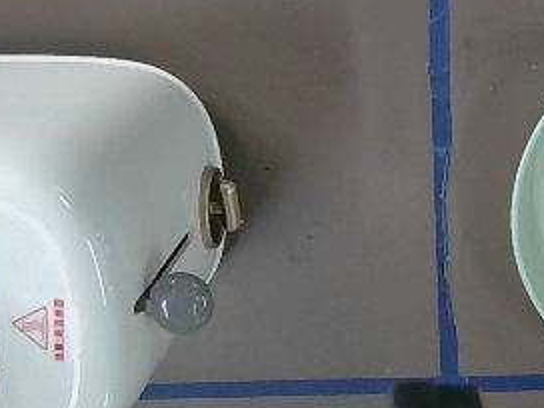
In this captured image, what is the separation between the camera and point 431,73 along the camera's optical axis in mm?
454

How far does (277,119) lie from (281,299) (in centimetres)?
10.1

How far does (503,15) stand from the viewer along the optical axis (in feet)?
1.436

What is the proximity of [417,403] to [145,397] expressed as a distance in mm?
414

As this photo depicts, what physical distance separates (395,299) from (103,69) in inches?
7.64

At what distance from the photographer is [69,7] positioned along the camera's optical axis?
473 millimetres

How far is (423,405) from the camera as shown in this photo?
14.9 cm

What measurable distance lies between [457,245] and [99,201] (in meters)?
0.209

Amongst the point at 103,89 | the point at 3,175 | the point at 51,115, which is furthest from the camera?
the point at 103,89

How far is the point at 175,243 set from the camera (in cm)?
40.7

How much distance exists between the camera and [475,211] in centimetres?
47.6

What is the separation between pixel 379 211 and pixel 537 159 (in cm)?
8.8

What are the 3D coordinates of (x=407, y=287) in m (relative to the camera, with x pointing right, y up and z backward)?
(0.072, -0.044, -0.498)

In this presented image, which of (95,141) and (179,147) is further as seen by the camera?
(179,147)

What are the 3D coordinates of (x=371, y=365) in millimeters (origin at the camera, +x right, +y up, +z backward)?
(55, -88, -518)

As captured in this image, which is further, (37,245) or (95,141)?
(95,141)

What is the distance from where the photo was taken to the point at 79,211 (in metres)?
0.344

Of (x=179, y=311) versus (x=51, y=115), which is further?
(x=51, y=115)

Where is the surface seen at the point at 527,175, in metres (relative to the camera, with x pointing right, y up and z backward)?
(0.125, 0.014, -0.444)

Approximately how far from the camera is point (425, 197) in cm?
47.8

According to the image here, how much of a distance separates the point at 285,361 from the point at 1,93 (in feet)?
0.703

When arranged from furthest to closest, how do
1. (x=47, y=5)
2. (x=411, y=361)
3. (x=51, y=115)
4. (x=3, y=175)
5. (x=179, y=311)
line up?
(x=411, y=361) > (x=47, y=5) > (x=51, y=115) > (x=179, y=311) > (x=3, y=175)

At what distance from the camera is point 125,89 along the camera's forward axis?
426mm
